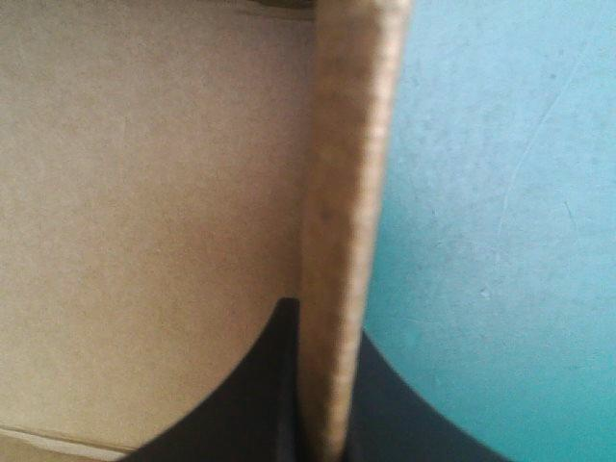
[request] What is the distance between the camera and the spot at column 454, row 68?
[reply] 19.2 centimeters
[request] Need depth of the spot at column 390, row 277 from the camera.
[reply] 20.2 centimeters
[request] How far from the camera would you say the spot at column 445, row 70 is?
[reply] 19.2 centimeters
